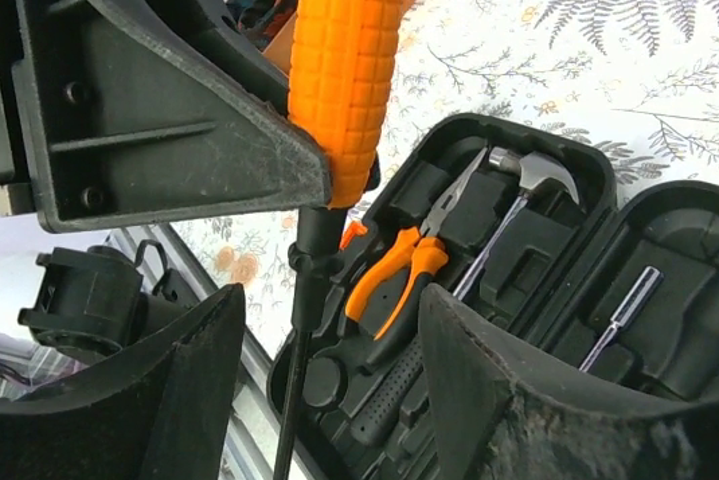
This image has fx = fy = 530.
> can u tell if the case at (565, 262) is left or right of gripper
right
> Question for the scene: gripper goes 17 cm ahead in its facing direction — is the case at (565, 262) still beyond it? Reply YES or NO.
NO
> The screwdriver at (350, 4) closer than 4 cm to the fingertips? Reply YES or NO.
NO
